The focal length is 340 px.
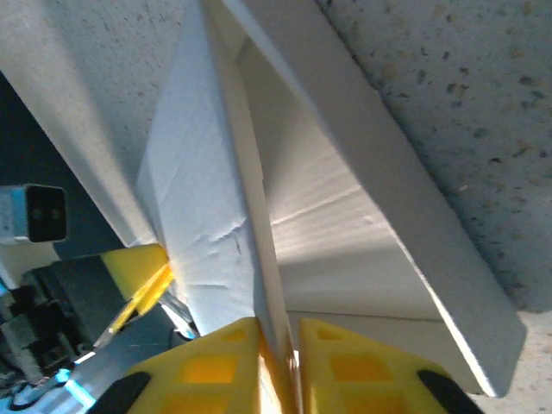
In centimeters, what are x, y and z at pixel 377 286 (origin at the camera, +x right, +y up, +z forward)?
(4.2, -3.2, 14.0)

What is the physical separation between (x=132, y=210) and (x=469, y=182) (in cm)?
40.6

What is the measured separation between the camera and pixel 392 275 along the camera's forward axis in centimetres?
12.9

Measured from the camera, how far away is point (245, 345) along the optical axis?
2.91 inches

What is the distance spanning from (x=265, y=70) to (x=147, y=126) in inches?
5.59

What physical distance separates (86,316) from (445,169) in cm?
22.0

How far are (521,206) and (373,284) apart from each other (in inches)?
2.64

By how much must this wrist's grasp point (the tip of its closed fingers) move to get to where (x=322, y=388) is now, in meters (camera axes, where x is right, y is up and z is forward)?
(0.006, 0.004, -0.035)

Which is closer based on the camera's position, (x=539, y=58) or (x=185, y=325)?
(x=539, y=58)

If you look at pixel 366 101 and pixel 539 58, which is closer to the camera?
pixel 539 58

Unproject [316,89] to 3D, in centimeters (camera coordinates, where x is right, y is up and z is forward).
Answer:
(1.0, 3.0, 8.3)

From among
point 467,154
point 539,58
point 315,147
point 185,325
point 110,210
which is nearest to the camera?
point 539,58

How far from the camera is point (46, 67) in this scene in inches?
12.80

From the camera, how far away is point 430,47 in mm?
80

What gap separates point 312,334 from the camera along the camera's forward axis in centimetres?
7.9

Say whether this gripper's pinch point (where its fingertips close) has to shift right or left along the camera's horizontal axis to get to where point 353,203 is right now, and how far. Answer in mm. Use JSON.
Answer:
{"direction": "right", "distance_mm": 26}

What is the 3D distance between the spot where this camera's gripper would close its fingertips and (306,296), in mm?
107

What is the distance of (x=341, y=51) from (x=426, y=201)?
4.8 centimetres

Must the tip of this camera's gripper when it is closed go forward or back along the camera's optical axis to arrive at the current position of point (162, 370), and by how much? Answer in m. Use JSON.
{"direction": "back", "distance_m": 0.029}

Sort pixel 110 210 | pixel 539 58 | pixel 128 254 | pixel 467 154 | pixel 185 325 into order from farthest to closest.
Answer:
pixel 185 325 → pixel 110 210 → pixel 128 254 → pixel 467 154 → pixel 539 58

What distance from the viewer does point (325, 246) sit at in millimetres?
151

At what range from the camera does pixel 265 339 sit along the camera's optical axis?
84 millimetres

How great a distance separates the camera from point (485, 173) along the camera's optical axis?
0.09m

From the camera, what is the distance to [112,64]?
0.700 feet

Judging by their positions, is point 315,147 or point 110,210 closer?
point 315,147

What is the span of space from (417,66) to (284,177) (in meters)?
0.07

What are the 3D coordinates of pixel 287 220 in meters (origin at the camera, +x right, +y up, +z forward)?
(0.005, -0.005, 0.161)
